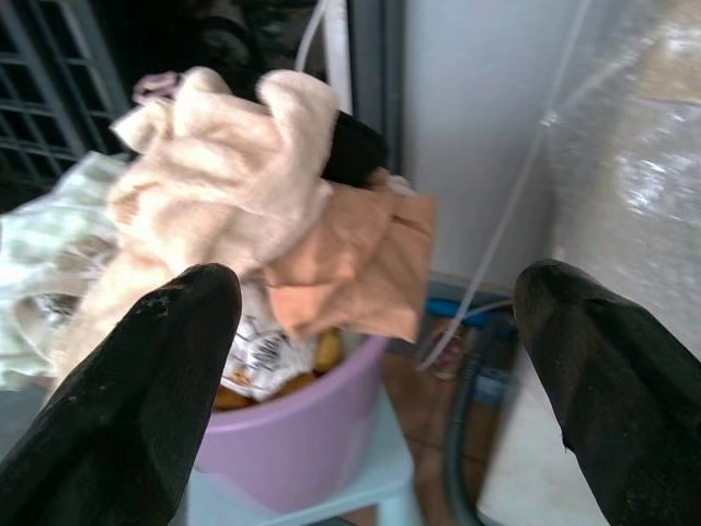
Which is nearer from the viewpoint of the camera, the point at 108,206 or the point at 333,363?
the point at 108,206

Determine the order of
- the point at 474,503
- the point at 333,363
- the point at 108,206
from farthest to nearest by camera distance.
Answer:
the point at 474,503
the point at 333,363
the point at 108,206

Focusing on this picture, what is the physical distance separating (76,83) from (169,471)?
1350 millimetres

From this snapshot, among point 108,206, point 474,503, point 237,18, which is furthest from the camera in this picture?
point 237,18

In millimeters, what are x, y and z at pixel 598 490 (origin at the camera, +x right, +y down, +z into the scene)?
(40, 38, 73)

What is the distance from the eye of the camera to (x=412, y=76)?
0.86m

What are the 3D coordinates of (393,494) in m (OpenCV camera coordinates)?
(0.055, 0.320, 0.612)

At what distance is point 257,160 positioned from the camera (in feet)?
1.03

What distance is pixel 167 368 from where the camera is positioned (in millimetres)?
66

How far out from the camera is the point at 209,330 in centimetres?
8.6

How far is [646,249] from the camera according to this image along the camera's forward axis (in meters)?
0.31

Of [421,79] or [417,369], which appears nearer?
[421,79]

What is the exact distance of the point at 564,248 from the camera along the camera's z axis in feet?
1.22

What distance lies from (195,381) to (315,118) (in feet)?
0.92

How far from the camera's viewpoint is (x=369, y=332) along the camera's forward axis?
37.5cm

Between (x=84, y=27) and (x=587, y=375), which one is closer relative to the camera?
(x=587, y=375)

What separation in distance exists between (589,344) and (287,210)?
0.26 meters

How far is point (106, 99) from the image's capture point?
1.12 metres

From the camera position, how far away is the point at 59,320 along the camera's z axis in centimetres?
36.6

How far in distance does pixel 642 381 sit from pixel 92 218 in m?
0.49

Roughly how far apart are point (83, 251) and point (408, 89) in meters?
0.67

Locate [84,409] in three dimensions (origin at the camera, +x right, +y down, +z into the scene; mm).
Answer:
(-35, 19, 57)
